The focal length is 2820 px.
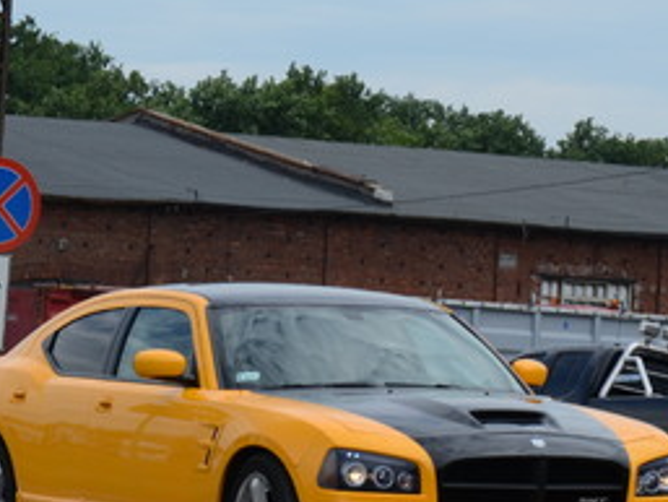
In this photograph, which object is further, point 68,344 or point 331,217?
point 331,217

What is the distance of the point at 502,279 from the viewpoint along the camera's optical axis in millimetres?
62210

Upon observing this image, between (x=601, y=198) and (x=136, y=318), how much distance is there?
2116 inches

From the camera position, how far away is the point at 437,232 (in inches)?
2430

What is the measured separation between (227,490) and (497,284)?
50117 mm

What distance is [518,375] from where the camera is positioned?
1341 centimetres

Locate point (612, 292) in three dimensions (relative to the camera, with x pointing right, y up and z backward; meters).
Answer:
(6.27, -0.94, -63.52)

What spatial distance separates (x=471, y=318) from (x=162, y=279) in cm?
1684

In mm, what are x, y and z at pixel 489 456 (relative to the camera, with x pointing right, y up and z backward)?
(643, -847, -11627)

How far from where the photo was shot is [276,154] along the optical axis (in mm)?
64429

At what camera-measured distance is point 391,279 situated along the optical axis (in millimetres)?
61112

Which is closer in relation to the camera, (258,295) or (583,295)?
(258,295)

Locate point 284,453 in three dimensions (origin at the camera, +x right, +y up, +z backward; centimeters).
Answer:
(-20, -84, -1171)

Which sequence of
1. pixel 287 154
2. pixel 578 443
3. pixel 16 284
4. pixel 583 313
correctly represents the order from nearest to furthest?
pixel 578 443, pixel 583 313, pixel 16 284, pixel 287 154

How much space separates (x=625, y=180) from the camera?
70.6 metres

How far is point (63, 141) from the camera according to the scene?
209 ft

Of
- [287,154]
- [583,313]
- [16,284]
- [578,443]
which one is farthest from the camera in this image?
[287,154]

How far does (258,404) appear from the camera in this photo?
12127 mm

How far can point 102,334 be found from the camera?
13787 millimetres

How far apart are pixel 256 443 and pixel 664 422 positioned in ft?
45.4

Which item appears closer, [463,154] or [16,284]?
[16,284]

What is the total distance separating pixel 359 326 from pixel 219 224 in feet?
151

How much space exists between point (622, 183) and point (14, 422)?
56793mm
